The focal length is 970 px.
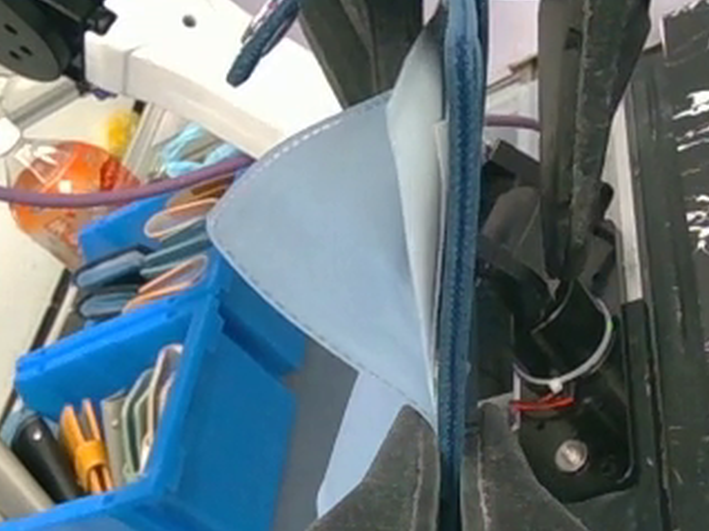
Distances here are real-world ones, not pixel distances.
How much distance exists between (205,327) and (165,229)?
155 millimetres

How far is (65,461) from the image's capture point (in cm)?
68.7

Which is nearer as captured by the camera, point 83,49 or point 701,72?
point 83,49

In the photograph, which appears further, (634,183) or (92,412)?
(92,412)

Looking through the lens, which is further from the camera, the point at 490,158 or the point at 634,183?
the point at 634,183

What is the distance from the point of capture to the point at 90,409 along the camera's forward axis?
2.305ft

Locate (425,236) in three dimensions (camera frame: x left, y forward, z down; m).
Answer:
(-0.010, 0.129, -0.004)

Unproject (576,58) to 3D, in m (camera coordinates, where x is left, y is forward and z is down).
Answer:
(-0.037, 0.158, -0.034)

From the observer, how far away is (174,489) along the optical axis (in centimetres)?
58.3

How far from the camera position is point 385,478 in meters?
0.106

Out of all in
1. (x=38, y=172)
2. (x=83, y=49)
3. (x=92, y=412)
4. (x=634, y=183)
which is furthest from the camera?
(x=38, y=172)

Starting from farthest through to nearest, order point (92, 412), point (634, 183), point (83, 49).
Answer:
point (92, 412)
point (634, 183)
point (83, 49)

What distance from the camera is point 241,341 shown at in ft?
2.293

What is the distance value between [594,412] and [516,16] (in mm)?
376

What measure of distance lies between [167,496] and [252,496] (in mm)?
82

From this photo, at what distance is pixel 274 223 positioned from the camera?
14.5cm

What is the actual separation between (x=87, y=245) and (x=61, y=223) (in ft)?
0.157

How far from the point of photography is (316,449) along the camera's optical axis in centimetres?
67.3

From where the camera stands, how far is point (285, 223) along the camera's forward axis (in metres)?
0.144

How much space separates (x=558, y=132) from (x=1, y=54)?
39.7 centimetres

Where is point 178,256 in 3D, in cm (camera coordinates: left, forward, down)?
(12.7, 73.4, -0.6)

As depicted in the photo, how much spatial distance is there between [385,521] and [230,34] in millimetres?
417

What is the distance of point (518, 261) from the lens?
0.472 metres
